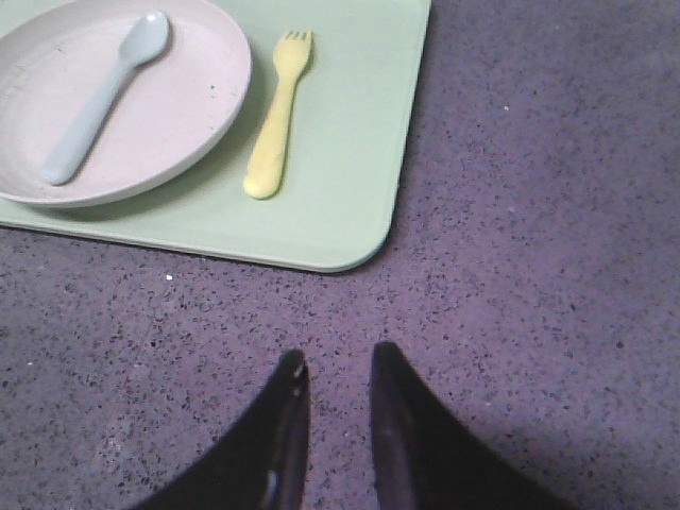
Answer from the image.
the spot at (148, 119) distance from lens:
35.2 cm
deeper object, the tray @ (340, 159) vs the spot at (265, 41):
the spot at (265, 41)
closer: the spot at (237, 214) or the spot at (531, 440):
the spot at (531, 440)
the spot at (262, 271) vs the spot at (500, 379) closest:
the spot at (500, 379)
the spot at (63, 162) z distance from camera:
32.5 cm
